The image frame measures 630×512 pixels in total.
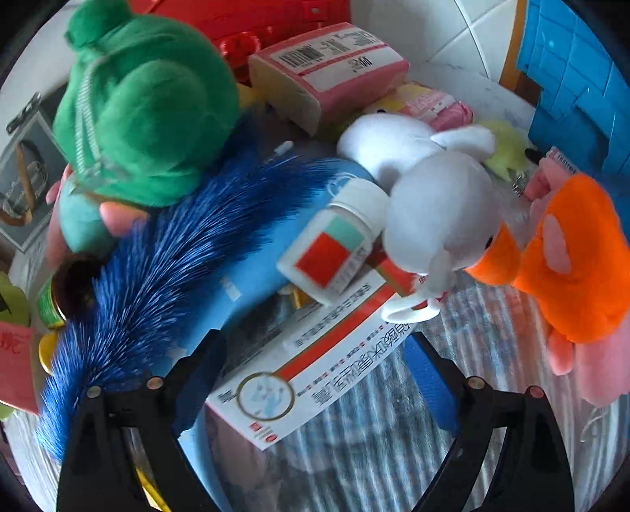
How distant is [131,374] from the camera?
3.41 inches

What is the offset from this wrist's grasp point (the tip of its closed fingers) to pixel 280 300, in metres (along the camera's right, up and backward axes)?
(-0.018, 0.014, -0.002)

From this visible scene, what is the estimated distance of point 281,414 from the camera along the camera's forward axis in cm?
9.0

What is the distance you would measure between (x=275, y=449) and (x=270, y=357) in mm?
60

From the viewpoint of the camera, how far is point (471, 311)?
0.124 meters

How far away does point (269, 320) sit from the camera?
0.424 ft

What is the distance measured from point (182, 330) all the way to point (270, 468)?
3.47 inches

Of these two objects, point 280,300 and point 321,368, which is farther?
point 280,300

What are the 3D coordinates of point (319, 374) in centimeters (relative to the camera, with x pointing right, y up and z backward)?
(0.3, -4.7, -9.6)

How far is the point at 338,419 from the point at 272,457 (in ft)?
0.139

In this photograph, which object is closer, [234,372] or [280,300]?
[234,372]

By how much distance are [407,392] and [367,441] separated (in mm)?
34

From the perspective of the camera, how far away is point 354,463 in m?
0.096

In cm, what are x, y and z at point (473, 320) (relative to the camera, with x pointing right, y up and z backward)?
(9.8, -3.5, -12.2)

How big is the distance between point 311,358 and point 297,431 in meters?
0.050

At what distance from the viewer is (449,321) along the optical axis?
0.406ft

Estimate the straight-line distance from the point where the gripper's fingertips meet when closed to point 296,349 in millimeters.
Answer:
34

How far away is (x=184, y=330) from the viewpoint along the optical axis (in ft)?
0.338

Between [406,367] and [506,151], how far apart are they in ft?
0.679

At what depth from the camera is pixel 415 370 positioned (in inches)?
3.70

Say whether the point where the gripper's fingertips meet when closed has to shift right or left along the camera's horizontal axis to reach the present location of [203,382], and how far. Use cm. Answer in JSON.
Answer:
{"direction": "left", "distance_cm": 4.3}

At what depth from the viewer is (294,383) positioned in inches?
3.68

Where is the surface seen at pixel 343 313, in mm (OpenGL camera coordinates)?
(13, -22, -103)
